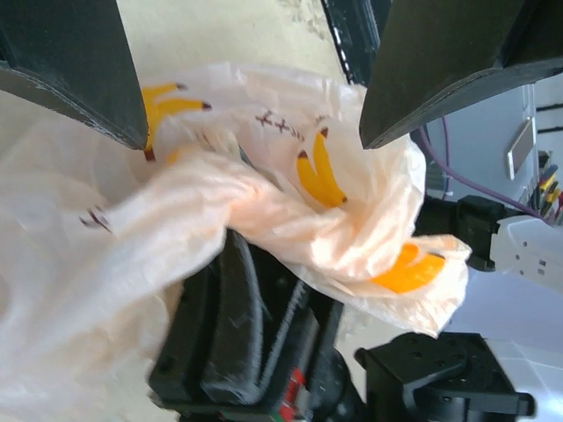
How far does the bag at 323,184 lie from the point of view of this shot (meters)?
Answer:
0.192
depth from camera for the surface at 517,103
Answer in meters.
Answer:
0.844
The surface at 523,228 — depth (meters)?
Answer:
0.457
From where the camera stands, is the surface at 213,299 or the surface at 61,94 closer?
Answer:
surface at 61,94
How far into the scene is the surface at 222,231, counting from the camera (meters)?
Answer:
0.152
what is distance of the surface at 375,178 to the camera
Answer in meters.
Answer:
0.180
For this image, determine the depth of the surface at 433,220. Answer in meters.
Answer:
0.562
